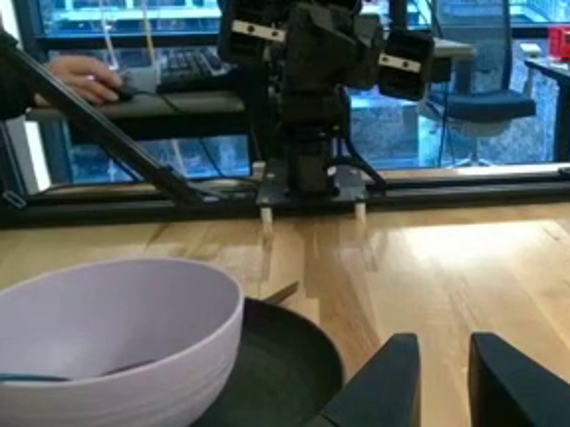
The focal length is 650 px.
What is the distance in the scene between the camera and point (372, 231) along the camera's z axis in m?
0.69

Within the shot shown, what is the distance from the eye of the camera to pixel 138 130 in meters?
1.18

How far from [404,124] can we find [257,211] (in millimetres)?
2821

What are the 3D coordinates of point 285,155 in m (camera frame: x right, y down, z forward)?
(0.004, -0.068, 0.790)

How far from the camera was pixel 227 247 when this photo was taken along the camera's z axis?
0.68 m

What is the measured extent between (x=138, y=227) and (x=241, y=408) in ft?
1.34

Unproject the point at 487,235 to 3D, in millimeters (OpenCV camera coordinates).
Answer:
(217, 23, 665)

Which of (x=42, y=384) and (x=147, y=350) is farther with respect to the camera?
(x=147, y=350)

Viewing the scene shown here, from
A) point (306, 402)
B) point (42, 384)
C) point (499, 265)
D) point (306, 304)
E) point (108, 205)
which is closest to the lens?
point (42, 384)

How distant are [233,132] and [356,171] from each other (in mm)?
442

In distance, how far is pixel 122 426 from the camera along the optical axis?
31.1 cm

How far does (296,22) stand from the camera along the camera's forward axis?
0.56 m

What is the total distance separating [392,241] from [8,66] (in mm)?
441

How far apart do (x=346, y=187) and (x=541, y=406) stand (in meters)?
0.70

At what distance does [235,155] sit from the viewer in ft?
4.08

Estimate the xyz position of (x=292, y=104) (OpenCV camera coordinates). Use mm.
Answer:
(12, -119, 721)

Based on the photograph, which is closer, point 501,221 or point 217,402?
point 217,402

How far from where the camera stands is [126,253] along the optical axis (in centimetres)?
68.6

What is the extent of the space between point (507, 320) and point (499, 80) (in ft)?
10.79

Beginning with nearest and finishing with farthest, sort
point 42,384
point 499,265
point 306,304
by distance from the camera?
point 42,384, point 306,304, point 499,265

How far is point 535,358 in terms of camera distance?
1.404ft

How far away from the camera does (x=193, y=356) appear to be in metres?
0.32

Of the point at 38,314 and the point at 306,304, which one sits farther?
the point at 306,304
